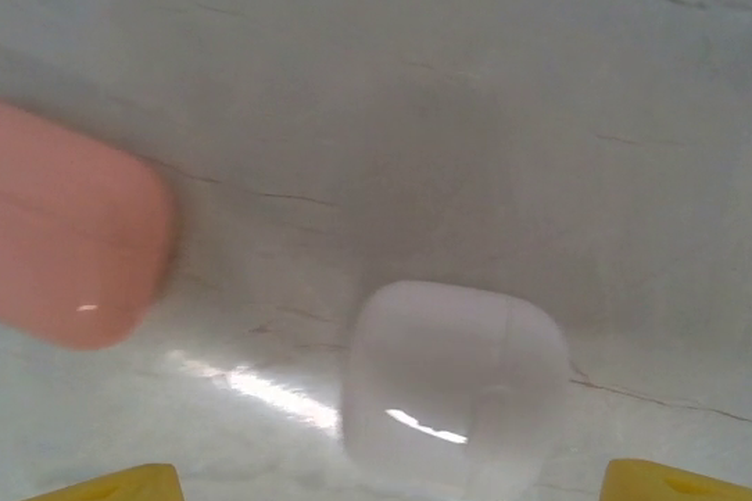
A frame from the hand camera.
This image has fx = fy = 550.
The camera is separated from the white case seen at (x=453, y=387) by 0.13 m.
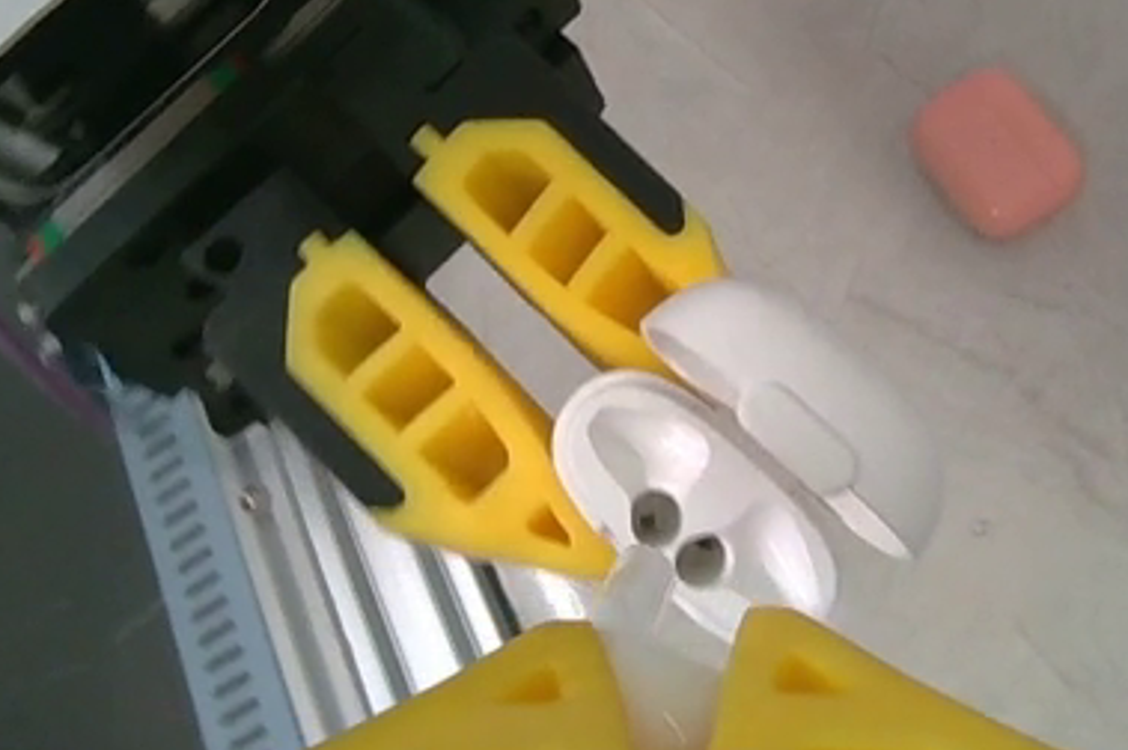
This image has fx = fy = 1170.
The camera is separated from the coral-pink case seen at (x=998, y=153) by 0.41 m.
